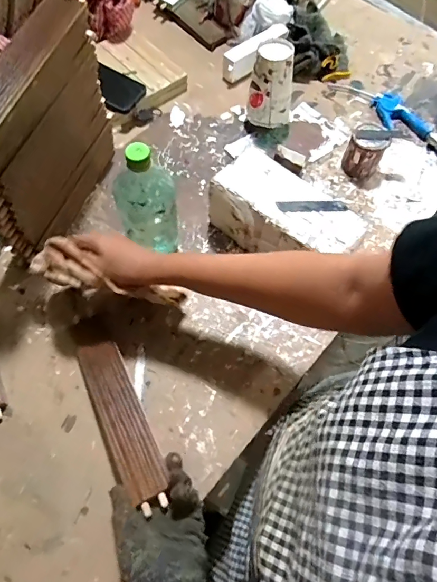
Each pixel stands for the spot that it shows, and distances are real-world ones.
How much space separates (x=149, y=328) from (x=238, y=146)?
1.319 ft

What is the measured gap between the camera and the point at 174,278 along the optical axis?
48.5cm

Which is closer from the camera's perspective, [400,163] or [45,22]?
[45,22]

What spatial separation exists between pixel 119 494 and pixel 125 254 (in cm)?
27.3

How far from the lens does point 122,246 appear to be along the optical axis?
0.506m

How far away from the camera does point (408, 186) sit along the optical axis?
75.8 cm

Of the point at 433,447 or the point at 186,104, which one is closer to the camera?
the point at 433,447

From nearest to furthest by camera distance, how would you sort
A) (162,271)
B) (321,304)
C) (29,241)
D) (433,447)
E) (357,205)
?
(433,447) < (321,304) < (162,271) < (29,241) < (357,205)

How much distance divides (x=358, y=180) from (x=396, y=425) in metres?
0.614

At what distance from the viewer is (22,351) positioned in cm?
57.1

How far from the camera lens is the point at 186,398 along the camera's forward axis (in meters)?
0.553

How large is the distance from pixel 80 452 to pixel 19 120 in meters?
0.403

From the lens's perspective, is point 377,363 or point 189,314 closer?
point 377,363

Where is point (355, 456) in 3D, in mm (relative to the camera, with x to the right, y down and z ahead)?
(82, 100, 245)

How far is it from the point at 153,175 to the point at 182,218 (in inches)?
5.98

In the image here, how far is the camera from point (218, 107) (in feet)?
2.748

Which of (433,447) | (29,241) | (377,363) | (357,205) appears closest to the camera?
(433,447)

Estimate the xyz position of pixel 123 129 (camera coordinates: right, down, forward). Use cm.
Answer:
(-18.3, -31.2, 78.9)

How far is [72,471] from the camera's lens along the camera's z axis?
504mm

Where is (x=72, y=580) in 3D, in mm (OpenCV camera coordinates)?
(-162, 322, 452)

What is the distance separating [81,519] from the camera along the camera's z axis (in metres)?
0.479

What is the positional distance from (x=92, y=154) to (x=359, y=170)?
470mm

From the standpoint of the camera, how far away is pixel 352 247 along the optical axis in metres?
0.557
